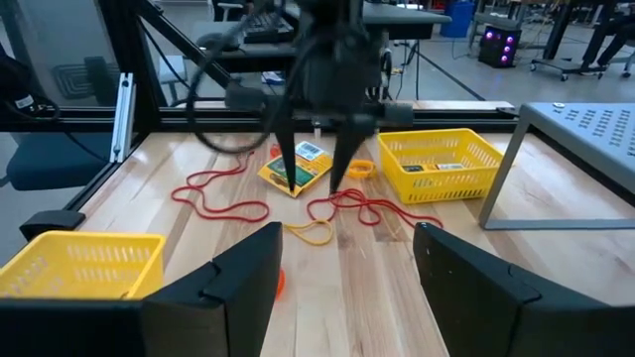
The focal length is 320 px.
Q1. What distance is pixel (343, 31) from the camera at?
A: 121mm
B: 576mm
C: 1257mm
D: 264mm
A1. D: 264mm

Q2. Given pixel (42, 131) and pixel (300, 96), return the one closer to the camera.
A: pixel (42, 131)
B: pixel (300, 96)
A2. B: pixel (300, 96)

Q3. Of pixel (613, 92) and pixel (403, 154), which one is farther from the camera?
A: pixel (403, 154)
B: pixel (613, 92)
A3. B: pixel (613, 92)

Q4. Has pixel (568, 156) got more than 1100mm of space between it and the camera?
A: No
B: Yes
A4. A: No

